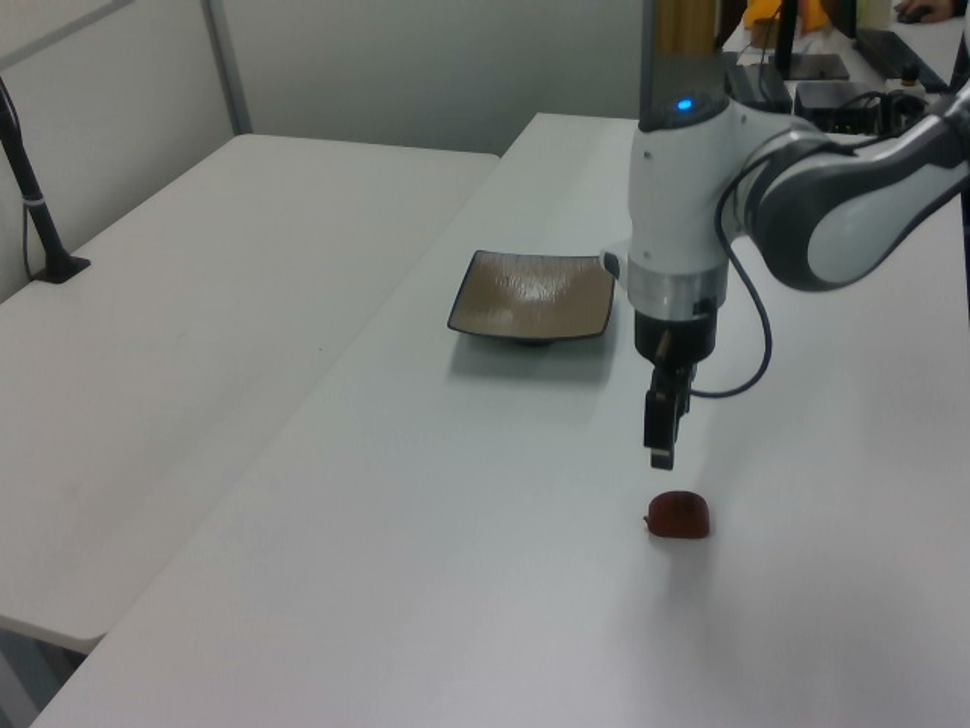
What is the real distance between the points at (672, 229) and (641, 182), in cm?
4.6
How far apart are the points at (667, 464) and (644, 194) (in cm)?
27.9
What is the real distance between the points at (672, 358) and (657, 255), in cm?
10.8
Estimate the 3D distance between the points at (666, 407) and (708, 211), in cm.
18.4
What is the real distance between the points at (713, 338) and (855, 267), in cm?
17.6
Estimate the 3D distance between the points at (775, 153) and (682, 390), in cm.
23.8
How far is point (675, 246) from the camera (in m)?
0.77
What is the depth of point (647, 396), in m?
0.83
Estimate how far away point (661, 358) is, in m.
0.84
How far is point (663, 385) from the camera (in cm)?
84.6
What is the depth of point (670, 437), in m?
0.84
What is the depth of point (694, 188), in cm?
73.0
